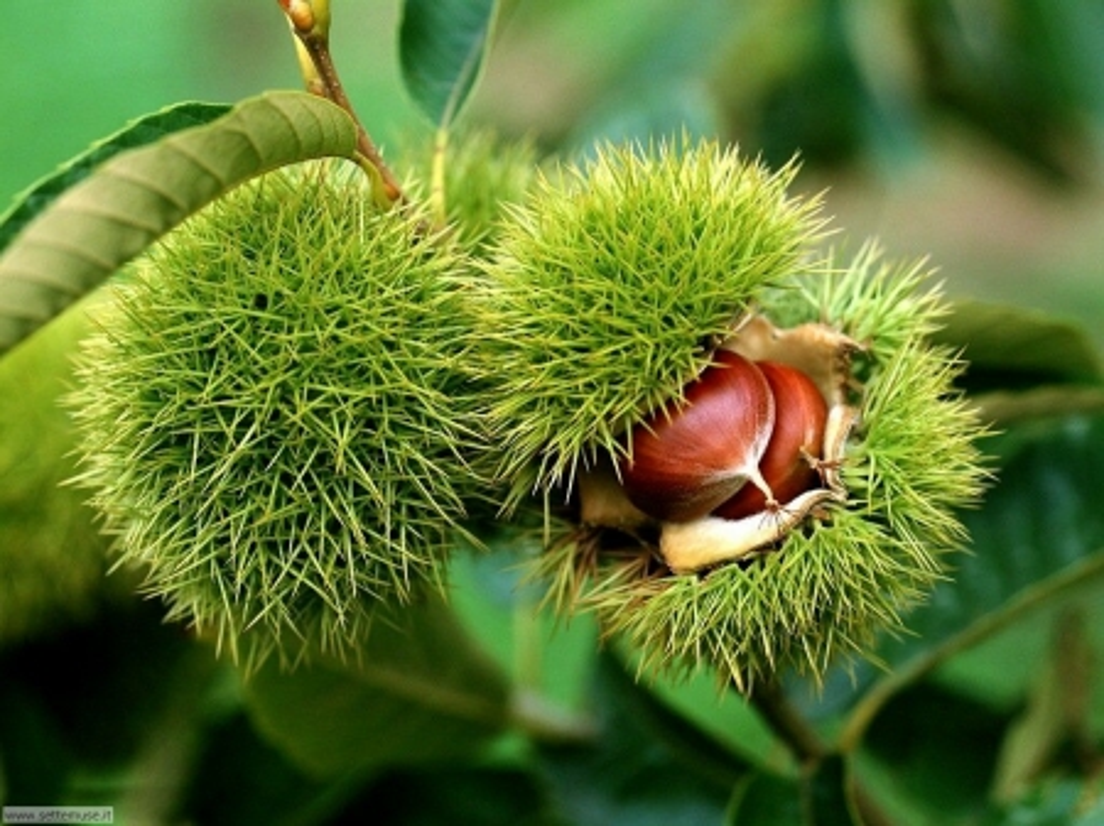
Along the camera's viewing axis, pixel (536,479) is 32.8 centimeters out.
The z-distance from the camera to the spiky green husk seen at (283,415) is 31.1 centimeters.
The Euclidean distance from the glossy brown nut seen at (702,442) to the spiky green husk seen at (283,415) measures 6.5 centimeters.
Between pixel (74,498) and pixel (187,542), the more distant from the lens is pixel (74,498).
